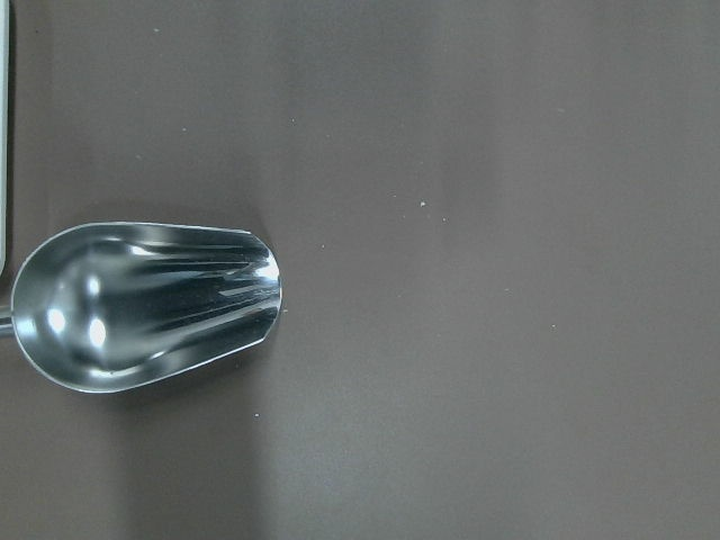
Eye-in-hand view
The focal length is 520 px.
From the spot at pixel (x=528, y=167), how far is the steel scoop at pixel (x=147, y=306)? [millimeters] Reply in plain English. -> Measured point to point, the spot at pixel (x=528, y=167) and the steel scoop at pixel (x=147, y=306) are 260 millimeters apart.
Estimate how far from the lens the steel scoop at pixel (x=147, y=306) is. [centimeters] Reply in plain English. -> Relative to the camera, the steel scoop at pixel (x=147, y=306) sits at a depth of 32.2 centimeters.
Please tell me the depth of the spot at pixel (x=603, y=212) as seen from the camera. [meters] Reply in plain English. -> From the viewpoint of this photo, the spot at pixel (x=603, y=212) is 0.349 meters away.
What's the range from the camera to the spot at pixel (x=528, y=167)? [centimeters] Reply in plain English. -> The spot at pixel (x=528, y=167) has a depth from the camera of 34.5 centimeters.
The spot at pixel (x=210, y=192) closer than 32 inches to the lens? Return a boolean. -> True
